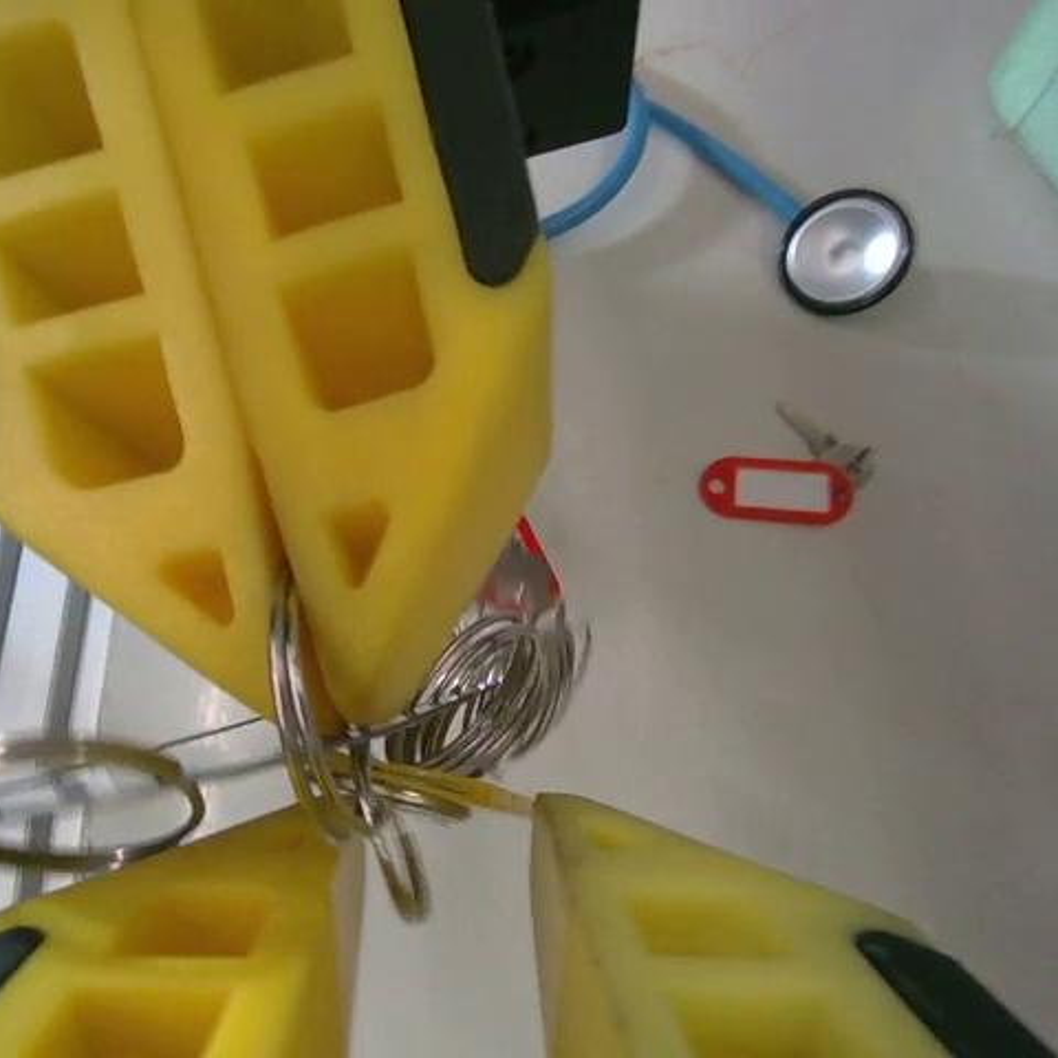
Would a gripper entering from the left border of the photo reach the round metal disc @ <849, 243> sooner than one entering from the right border?
no
Of the two upright gridlines in a rule-of-thirds overlay, which one, left or right, is more distant from the red-tagged key @ <761, 490>?
left
If you had to point to where the round metal disc is, would you point left or right of centre?
right
